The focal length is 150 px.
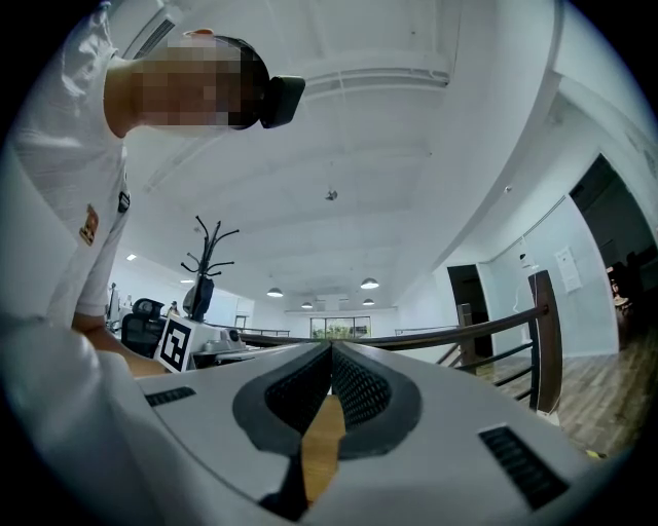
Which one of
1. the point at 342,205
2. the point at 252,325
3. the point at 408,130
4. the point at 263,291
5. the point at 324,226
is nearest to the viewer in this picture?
the point at 408,130

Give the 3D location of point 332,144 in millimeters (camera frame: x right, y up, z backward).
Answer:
(30, 2157, -2354)

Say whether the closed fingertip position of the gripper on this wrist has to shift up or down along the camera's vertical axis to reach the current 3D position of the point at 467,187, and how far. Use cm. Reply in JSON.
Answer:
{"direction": "up", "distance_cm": 110.8}

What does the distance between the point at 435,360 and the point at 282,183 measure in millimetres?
4461

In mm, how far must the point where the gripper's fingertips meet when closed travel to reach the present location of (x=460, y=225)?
2747

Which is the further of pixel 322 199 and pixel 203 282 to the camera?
pixel 322 199

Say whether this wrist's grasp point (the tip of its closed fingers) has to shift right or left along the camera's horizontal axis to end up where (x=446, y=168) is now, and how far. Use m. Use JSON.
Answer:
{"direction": "right", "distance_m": 1.859}

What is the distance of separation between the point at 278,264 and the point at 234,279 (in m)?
2.211

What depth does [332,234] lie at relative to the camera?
464.7cm

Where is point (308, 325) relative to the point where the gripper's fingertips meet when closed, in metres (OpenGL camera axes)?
(-1.161, -3.139, -7.810)

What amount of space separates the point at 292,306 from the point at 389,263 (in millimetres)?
5271

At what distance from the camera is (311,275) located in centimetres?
678.3

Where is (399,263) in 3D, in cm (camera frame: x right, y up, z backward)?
(275.2, 7.2, -593.9)

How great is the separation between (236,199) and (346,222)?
2.921 meters

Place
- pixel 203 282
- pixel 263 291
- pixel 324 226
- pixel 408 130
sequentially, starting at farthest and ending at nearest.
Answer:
pixel 263 291
pixel 324 226
pixel 408 130
pixel 203 282

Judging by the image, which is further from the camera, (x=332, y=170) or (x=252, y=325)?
(x=252, y=325)

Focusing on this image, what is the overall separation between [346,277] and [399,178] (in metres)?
4.832

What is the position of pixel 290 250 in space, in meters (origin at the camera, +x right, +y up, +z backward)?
(-1.394, 0.522, -5.235)

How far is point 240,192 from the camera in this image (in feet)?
10.310

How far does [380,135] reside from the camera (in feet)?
7.067

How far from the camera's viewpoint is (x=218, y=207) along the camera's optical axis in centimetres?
341.6

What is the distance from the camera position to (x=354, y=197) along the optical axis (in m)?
3.473

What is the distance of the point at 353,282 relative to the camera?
7334mm

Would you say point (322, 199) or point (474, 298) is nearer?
point (322, 199)

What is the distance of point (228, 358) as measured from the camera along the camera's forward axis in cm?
16.8

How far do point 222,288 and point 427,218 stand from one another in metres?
8.131

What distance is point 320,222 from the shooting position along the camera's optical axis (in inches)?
163.98
